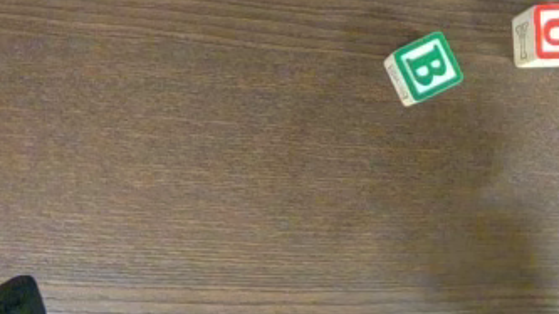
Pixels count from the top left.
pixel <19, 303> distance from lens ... 3.6 inches
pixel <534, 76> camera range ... 12.2 inches
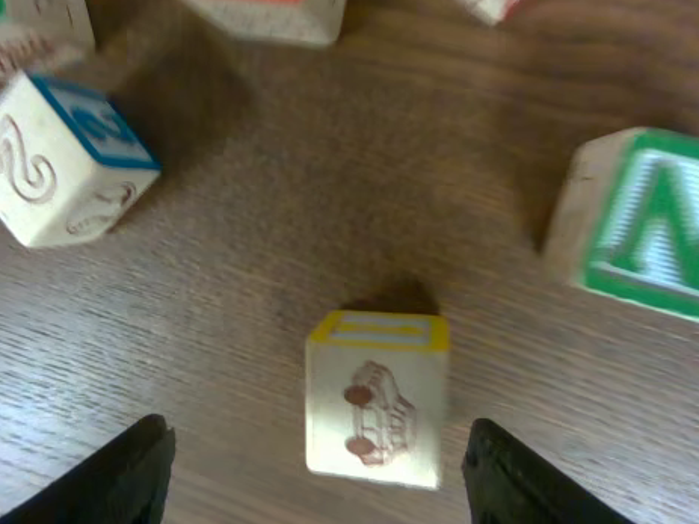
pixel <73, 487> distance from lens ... 2.5 inches
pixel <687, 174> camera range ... 3.5 inches
